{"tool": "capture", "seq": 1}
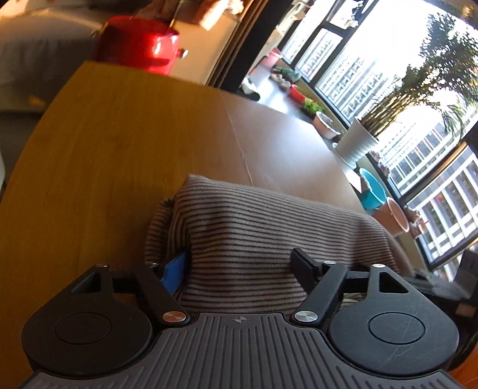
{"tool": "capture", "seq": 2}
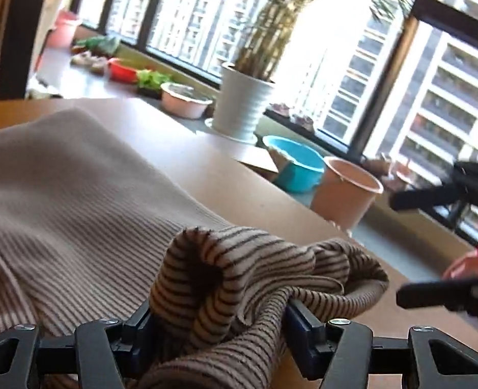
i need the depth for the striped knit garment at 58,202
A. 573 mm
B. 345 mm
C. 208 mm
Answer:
C
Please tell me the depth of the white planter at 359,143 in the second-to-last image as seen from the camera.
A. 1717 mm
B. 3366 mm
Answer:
A
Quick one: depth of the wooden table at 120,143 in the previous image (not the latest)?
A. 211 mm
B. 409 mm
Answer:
A
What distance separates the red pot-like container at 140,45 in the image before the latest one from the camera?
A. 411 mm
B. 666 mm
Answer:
A
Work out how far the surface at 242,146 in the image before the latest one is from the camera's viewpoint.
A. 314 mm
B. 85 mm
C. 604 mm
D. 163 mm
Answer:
A
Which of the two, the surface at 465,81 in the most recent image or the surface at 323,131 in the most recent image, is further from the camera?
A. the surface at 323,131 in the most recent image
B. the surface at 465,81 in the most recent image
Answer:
A
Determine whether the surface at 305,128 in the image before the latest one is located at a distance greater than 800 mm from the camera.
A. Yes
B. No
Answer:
B
